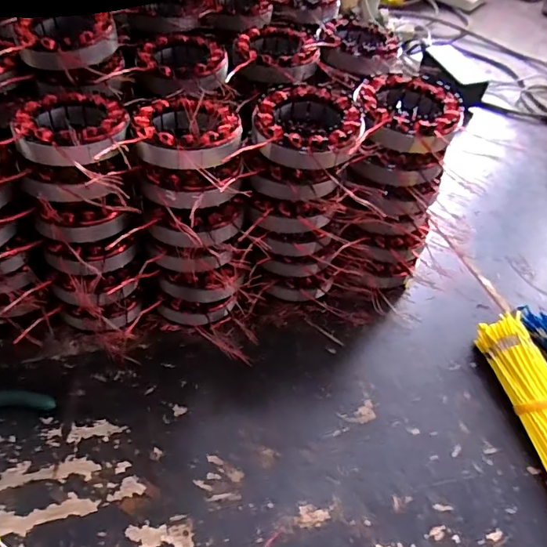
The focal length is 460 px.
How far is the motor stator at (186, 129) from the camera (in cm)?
37.5
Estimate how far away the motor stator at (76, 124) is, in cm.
36.2
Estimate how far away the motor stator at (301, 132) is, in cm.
37.8
